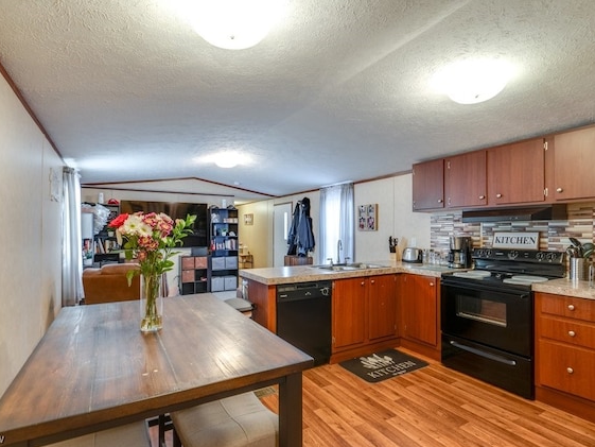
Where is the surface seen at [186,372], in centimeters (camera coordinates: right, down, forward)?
(-39, 51, 108)

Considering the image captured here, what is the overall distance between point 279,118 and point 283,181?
298 centimetres

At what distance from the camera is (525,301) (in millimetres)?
2529

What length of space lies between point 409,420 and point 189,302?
1.72 metres

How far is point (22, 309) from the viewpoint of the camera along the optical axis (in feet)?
6.57

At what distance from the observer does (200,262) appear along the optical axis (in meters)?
6.53

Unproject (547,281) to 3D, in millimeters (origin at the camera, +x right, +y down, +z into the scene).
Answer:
(1978, 463, 2595)

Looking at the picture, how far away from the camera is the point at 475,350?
283 centimetres

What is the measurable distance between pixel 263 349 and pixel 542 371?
2373mm

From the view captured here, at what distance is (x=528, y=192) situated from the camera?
283cm

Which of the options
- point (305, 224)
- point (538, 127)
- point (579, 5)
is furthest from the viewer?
point (305, 224)

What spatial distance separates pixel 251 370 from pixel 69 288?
3.58 meters

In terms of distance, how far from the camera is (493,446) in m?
1.97

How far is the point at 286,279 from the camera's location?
2.86m

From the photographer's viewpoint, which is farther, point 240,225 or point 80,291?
point 240,225

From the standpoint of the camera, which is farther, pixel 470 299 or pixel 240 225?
pixel 240 225

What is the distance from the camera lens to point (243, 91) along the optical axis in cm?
215

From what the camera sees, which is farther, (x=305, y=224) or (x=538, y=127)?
(x=305, y=224)

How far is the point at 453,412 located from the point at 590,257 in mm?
1714

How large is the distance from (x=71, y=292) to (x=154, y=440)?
2540mm

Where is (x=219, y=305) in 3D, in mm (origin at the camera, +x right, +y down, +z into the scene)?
(-506, 524, 2017)

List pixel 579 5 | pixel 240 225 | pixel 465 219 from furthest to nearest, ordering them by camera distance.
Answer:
pixel 240 225, pixel 465 219, pixel 579 5

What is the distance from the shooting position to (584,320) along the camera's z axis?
7.48 feet
